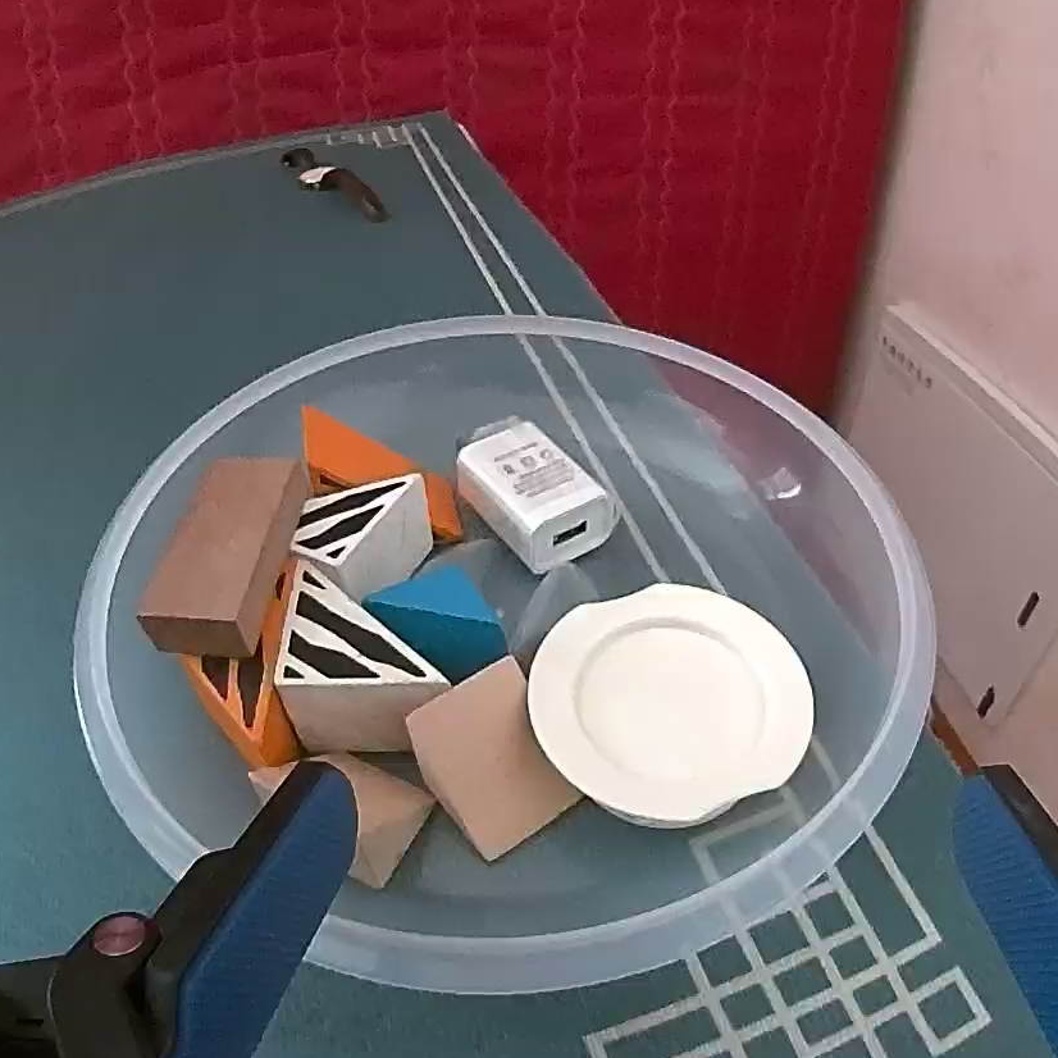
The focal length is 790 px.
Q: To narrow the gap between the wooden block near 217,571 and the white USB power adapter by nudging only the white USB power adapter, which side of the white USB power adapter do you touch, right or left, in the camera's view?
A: right
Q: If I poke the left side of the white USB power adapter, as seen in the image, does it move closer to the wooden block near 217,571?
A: no
